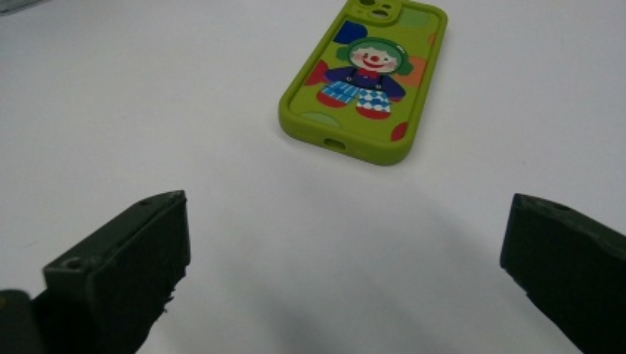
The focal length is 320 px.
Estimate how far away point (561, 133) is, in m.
0.181
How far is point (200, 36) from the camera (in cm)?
23.5
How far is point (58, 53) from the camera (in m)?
0.225
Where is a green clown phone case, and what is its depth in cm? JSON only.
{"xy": [353, 99], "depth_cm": 18.2}
